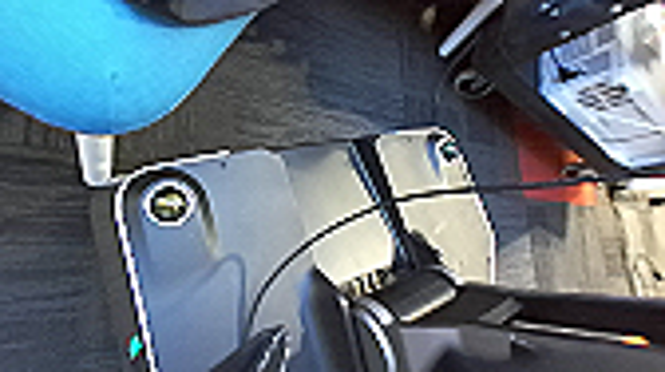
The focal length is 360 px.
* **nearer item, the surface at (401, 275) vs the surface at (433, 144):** surface at (401, 275)
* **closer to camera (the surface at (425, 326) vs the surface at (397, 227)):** surface at (425, 326)
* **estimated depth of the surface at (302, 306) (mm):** 484
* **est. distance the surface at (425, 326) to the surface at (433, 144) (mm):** 438
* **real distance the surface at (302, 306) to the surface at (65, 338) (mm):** 401
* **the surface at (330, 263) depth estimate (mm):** 556
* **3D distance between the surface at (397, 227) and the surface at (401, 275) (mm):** 85
